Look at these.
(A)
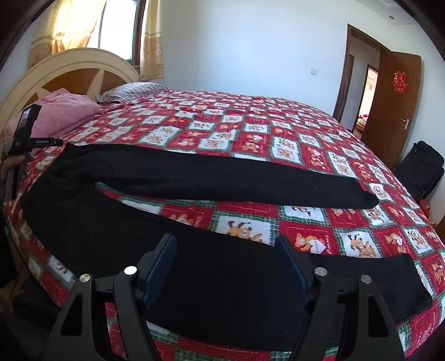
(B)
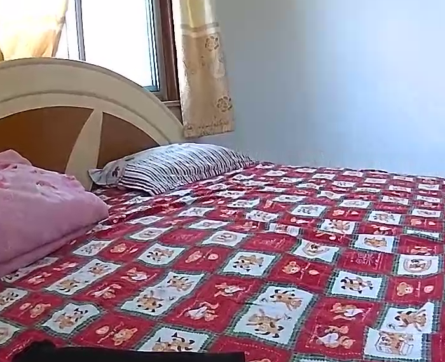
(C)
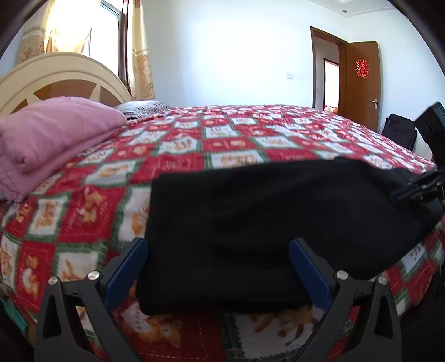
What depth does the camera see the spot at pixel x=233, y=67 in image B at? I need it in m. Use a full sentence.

From the lens, the spot at pixel x=233, y=67 in image B is about 2.576 metres away.

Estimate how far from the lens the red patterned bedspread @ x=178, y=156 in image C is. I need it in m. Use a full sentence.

The distance between the lens and the red patterned bedspread @ x=178, y=156 in image C is 0.263 metres.

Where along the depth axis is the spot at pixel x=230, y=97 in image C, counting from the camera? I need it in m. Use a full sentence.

Along the camera's viewing axis, the spot at pixel x=230, y=97 in image C is 2.119 metres out.

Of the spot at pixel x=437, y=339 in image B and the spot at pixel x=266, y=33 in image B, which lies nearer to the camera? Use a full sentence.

When the spot at pixel x=437, y=339 in image B and the spot at pixel x=266, y=33 in image B are compared by distance to the camera, the closer is the spot at pixel x=437, y=339 in image B.

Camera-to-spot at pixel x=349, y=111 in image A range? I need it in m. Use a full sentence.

The distance from the camera to the spot at pixel x=349, y=111 in image A is 2.989 metres.

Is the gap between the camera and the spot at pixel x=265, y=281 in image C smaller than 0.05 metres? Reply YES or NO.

NO.

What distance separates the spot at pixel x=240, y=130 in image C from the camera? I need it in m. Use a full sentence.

Relative to the camera, the spot at pixel x=240, y=130 in image C sits at a depth of 0.422 metres.

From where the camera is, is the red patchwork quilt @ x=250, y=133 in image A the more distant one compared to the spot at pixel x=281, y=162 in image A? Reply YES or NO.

YES.

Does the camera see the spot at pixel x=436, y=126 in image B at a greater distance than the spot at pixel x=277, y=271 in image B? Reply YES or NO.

YES.

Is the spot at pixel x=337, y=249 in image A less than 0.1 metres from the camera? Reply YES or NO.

NO.

